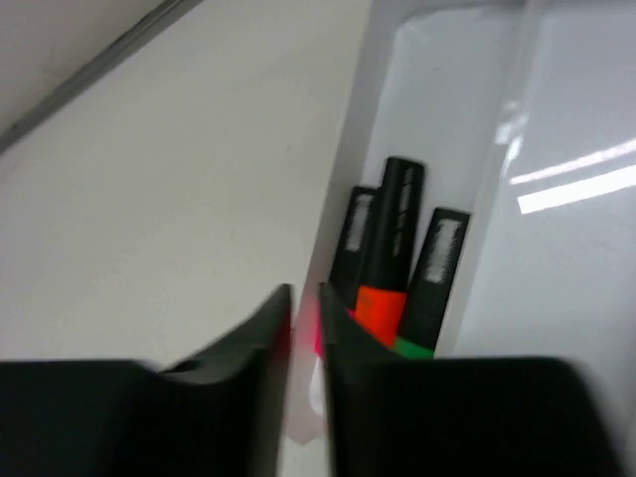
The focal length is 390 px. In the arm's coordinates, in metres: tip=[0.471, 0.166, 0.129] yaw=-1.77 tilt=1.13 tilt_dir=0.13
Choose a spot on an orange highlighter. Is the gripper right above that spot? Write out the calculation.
Orange highlighter: pixel (385, 272)
Spot straight below the gripper: (387, 294)
Error right in the image ≈ -0.001 m
Error up in the image ≈ 0.011 m
Image right, in the arm's axes = (cos(yaw), sin(yaw)) = (cos(-1.77), sin(-1.77)) = (-0.198, -0.980)
Image up, in the arm's axes = (-sin(yaw), cos(yaw)) = (0.980, -0.198)
Move = error right × image right + error up × image up = -0.001 × (-0.198, -0.980) + 0.011 × (0.980, -0.198) = (0.011, -0.001) m
Goal = tip + move = (0.471, 0.166) + (0.011, -0.001) = (0.482, 0.165) m
Distance to move = √(0.011² + (-0.001)²) = 0.011 m
Lined up (within 0.02 m)? 0.011 < 0.02, so yes
